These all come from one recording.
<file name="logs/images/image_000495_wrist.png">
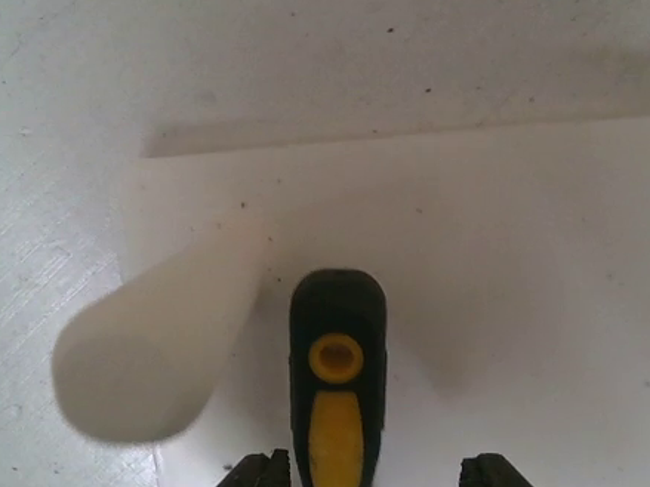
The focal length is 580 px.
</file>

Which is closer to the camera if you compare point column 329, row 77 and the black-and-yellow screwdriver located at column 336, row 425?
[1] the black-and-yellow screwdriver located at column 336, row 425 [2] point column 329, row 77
[1] the black-and-yellow screwdriver located at column 336, row 425
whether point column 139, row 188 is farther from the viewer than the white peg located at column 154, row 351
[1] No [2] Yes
[2] Yes
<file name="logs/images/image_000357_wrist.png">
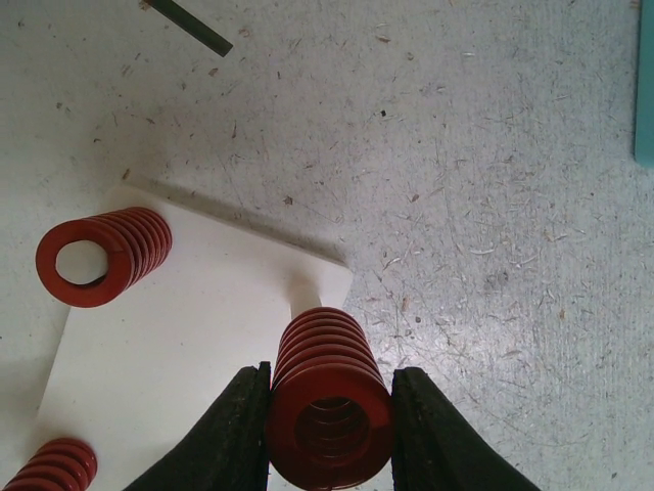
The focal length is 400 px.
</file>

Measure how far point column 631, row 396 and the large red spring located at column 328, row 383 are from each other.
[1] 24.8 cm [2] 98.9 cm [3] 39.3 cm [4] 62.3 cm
[1] 24.8 cm
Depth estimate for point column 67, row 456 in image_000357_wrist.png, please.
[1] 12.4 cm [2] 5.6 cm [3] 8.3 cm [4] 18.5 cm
[4] 18.5 cm
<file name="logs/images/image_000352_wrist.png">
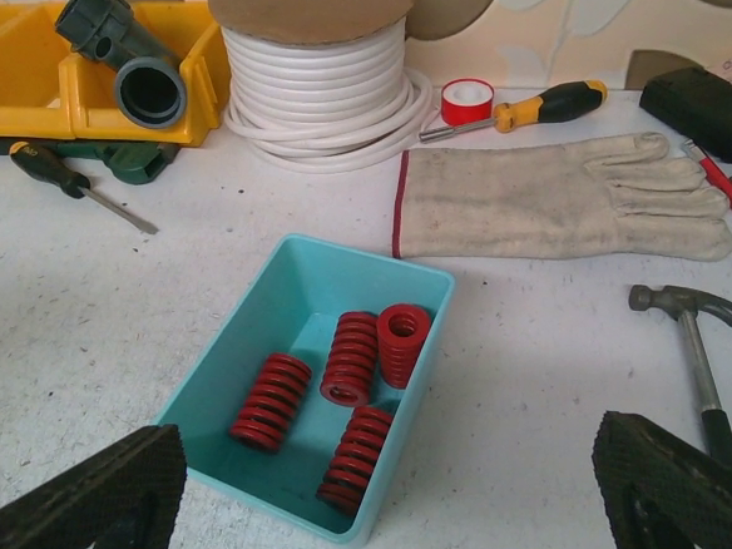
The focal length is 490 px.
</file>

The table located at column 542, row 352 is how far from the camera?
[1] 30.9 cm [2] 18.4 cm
[1] 30.9 cm
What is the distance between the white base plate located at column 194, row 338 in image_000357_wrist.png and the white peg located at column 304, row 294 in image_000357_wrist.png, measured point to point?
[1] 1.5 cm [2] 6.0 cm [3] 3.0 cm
[2] 6.0 cm
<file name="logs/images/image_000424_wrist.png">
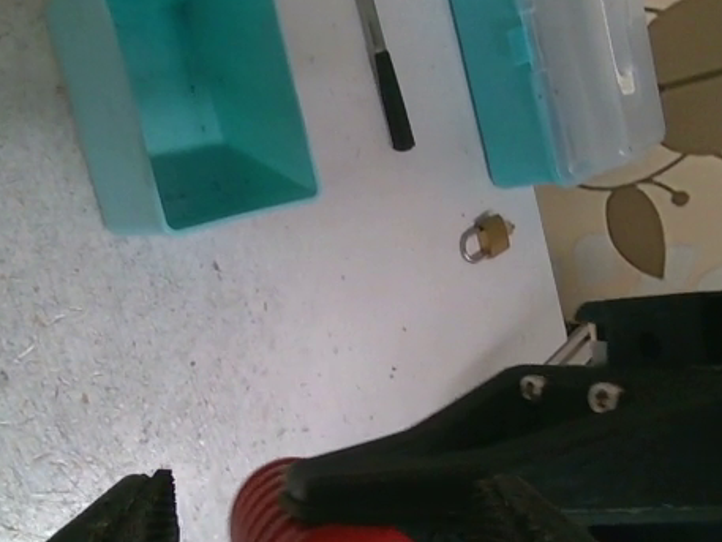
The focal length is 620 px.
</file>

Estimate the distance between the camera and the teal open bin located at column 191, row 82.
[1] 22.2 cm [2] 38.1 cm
[2] 38.1 cm
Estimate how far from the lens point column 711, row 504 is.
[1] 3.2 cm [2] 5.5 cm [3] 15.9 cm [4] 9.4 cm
[4] 9.4 cm
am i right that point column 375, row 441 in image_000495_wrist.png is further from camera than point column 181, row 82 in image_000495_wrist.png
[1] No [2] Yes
[1] No
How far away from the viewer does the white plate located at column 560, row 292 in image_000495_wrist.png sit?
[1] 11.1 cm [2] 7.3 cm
[1] 11.1 cm
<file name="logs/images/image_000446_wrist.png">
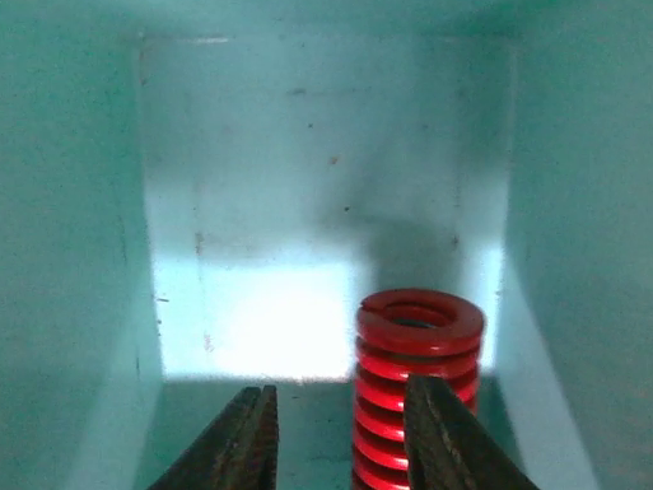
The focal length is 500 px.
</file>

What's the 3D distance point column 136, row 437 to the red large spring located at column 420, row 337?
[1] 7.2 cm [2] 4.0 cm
[1] 7.2 cm
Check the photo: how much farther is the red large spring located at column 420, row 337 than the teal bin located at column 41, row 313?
2.3 cm
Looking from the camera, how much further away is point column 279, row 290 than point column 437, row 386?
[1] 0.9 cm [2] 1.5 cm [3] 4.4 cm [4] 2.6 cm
[3] 4.4 cm
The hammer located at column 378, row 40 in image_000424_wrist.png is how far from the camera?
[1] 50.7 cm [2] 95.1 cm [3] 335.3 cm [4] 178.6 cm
[1] 50.7 cm
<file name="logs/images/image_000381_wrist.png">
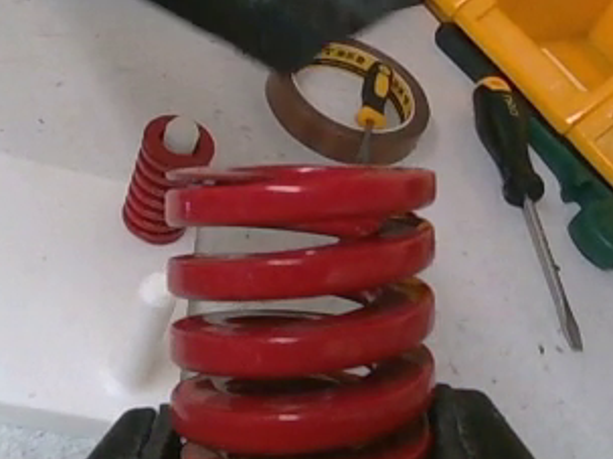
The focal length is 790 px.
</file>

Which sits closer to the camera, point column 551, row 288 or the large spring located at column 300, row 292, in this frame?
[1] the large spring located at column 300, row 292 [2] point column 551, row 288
[1] the large spring located at column 300, row 292
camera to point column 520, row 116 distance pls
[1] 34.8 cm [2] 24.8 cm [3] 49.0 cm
[3] 49.0 cm
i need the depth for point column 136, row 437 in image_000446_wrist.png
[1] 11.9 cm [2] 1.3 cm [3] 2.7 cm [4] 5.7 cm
[1] 11.9 cm
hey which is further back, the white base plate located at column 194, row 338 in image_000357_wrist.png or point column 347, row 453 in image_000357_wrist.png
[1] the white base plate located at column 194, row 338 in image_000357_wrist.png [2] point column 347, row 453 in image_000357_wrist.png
[1] the white base plate located at column 194, row 338 in image_000357_wrist.png
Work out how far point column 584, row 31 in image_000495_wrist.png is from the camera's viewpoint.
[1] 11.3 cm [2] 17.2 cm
[1] 11.3 cm
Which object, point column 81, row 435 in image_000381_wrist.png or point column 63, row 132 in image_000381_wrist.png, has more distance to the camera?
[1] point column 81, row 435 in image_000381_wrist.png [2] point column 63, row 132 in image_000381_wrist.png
[2] point column 63, row 132 in image_000381_wrist.png
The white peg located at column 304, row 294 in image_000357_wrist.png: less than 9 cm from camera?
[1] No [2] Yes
[1] No
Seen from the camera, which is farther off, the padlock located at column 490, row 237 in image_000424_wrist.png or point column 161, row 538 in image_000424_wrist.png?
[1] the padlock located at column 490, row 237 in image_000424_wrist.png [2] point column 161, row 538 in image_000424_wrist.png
[1] the padlock located at column 490, row 237 in image_000424_wrist.png
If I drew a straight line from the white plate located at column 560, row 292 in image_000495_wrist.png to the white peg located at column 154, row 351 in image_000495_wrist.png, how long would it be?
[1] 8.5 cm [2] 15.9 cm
[1] 8.5 cm
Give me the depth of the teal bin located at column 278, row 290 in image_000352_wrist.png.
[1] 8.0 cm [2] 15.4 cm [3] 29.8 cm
[3] 29.8 cm
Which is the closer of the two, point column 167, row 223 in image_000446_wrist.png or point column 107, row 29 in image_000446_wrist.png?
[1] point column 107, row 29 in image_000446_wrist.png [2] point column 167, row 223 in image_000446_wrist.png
[1] point column 107, row 29 in image_000446_wrist.png
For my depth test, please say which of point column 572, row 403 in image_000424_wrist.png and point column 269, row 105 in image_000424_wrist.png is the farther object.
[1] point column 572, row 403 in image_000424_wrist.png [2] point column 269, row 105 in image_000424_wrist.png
[2] point column 269, row 105 in image_000424_wrist.png
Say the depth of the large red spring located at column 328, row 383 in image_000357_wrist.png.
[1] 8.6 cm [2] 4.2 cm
[1] 8.6 cm
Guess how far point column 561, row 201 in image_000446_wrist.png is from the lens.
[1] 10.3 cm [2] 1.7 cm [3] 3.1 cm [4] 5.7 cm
[1] 10.3 cm
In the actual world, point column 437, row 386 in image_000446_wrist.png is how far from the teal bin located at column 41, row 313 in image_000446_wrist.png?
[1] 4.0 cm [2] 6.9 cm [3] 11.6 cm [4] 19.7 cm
[2] 6.9 cm
